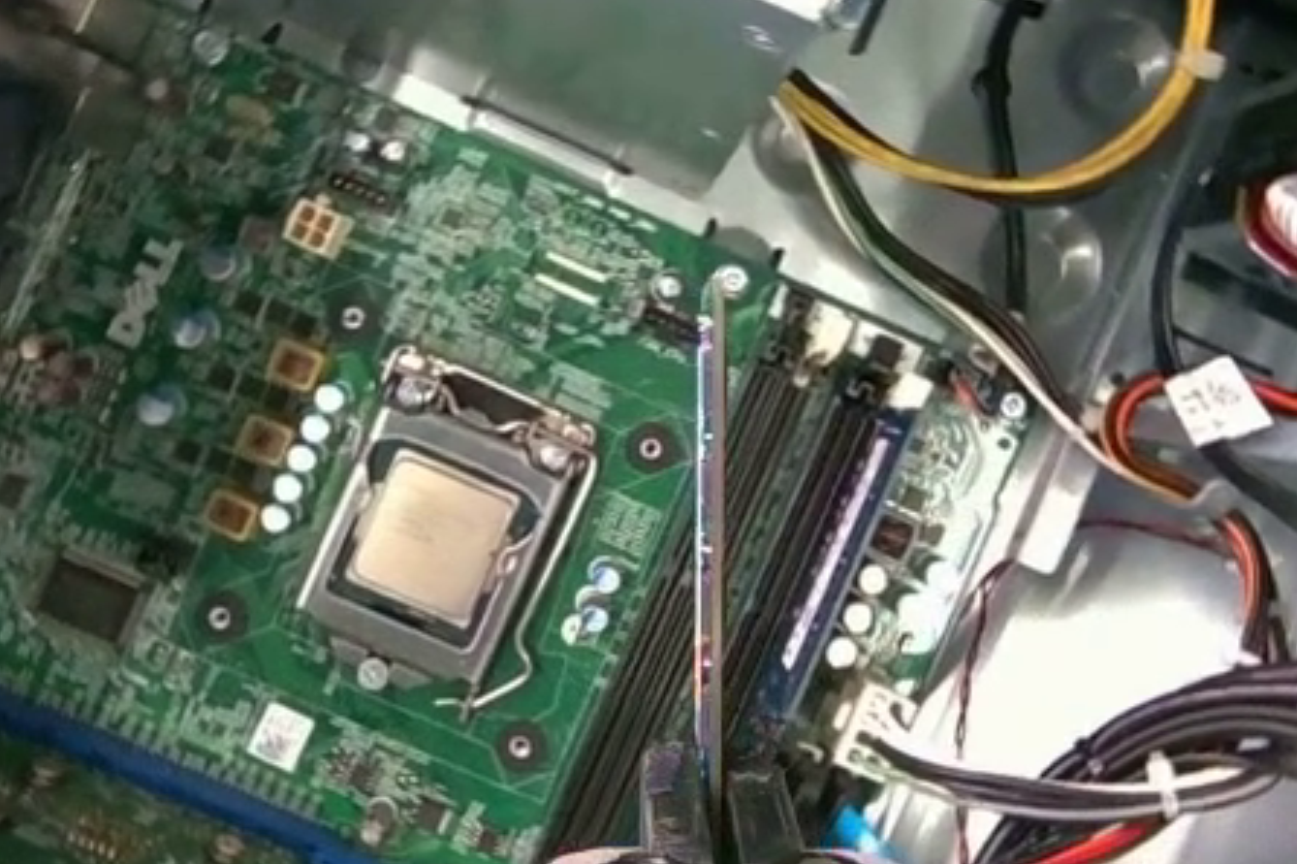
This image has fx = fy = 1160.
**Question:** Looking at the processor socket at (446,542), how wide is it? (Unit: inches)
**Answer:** approx. 1.9 in

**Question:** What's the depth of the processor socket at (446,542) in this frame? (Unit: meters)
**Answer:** approx. 0.261 m

